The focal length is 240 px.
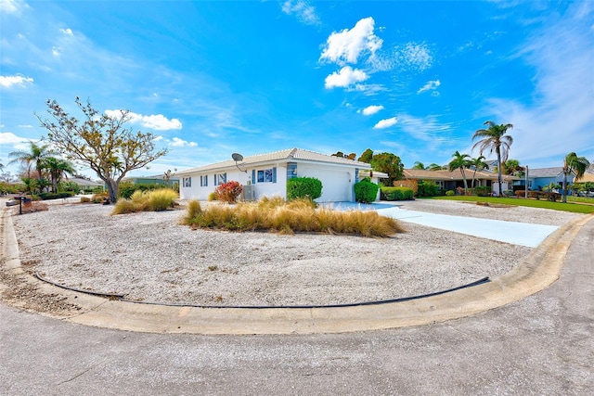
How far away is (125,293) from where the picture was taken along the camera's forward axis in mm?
3543

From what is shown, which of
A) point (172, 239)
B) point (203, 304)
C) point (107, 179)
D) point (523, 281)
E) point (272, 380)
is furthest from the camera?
point (107, 179)

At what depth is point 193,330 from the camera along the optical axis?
2.69 m

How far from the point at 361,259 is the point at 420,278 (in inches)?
48.3

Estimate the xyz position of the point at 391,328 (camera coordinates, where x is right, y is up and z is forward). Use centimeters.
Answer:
(106, -148, 275)

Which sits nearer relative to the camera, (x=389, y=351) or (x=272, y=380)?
(x=272, y=380)

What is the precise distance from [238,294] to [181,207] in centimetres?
1277

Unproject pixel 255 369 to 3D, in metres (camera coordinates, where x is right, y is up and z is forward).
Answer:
(-0.35, -1.47, 2.09)

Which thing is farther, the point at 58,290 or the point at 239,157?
the point at 239,157

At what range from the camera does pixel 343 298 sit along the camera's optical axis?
3389 mm

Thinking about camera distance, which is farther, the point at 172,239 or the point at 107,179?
the point at 107,179

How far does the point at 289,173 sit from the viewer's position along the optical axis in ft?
49.9

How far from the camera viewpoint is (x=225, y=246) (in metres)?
6.01

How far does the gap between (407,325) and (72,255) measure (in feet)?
22.5

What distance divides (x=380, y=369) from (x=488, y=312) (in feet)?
6.62

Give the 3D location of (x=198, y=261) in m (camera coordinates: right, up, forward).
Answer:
(-2.00, -1.28, 4.93)

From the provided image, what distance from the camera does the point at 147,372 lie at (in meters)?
2.05

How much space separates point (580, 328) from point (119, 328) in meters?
5.18

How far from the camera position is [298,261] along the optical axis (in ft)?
15.9

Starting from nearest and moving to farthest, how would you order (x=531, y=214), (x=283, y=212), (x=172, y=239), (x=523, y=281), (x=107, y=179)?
(x=523, y=281)
(x=172, y=239)
(x=283, y=212)
(x=531, y=214)
(x=107, y=179)

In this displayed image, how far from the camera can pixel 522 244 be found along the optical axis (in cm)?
673

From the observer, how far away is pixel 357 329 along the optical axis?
273cm

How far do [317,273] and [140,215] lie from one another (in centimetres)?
1028
